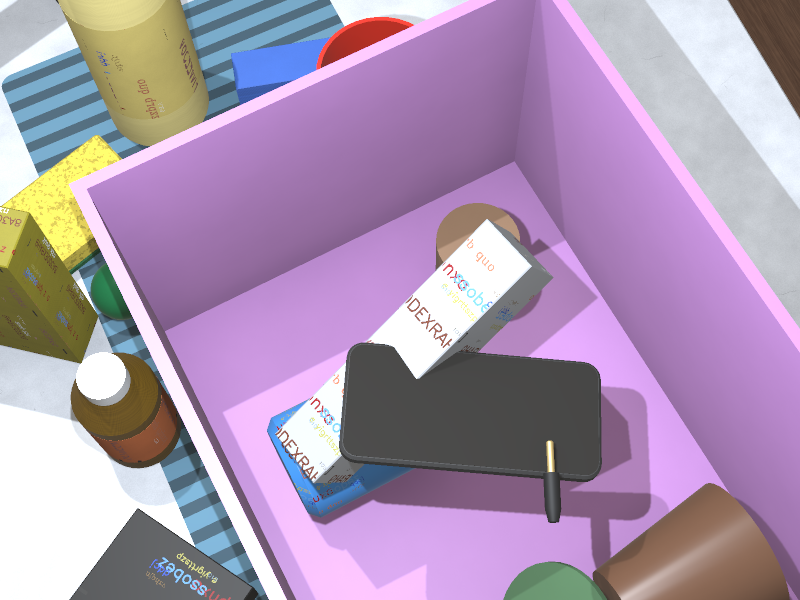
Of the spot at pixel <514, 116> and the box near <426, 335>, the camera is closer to the box near <426, 335>.
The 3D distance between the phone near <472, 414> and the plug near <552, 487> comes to 6.0cm.
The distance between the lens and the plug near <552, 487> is 66.9cm.
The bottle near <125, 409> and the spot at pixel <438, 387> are 20.1cm apart.
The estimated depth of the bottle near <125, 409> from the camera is 76.0cm.
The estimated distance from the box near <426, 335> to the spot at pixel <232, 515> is 16.0cm.
